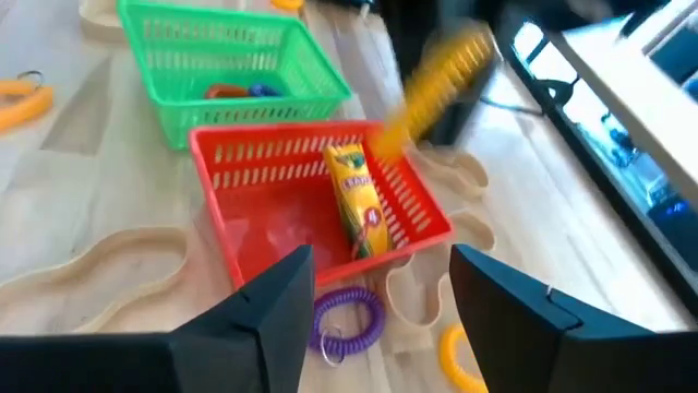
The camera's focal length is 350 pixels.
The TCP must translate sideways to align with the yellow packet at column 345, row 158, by 1.9 centimetres left.
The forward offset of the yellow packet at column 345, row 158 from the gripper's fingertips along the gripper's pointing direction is 16.5 centimetres.
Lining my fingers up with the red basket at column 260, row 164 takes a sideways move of 8.0 centimetres left.
